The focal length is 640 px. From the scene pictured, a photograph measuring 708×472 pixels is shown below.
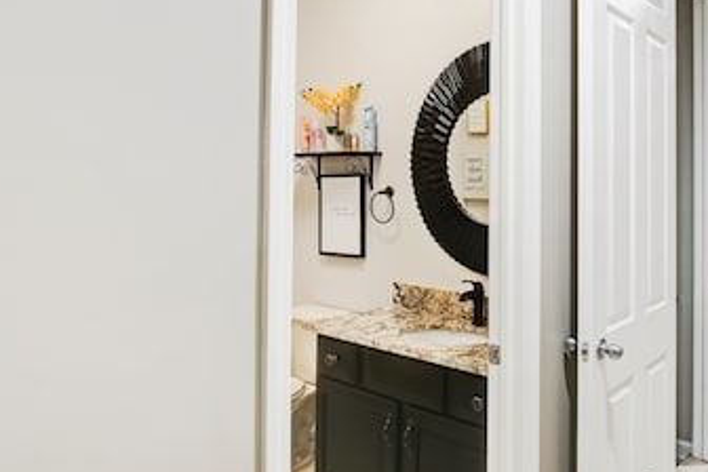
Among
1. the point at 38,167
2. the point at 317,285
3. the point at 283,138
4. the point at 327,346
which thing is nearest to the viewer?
the point at 38,167

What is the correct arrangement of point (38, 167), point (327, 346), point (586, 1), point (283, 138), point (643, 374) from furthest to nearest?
point (327, 346) > point (643, 374) > point (586, 1) > point (283, 138) > point (38, 167)

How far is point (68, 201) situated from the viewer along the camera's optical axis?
0.90 m

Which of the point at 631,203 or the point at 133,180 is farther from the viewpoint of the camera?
the point at 631,203

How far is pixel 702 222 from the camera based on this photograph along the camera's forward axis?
2811mm

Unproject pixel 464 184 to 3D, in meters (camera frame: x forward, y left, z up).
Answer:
(2.72, -0.49, 0.23)

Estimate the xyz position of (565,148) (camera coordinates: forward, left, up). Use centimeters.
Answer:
(175, -61, 25)

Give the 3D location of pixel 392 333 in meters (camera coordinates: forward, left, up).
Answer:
(2.63, -0.17, -0.39)

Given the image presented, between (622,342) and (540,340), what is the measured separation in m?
0.30

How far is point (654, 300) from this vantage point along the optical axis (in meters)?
1.98

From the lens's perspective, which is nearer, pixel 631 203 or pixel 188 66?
pixel 188 66

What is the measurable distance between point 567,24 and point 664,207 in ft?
2.48

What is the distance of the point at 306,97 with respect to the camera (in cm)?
331

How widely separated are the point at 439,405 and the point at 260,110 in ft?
5.00

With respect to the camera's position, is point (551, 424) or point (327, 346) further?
point (327, 346)

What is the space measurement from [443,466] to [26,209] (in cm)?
179

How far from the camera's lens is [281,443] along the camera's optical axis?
1119mm

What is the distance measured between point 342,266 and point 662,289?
5.59 ft

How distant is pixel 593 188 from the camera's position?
5.23ft

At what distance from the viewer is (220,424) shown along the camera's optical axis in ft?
3.46

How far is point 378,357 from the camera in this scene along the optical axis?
8.18 ft

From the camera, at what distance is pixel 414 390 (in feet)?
7.74

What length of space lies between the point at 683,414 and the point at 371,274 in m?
1.68
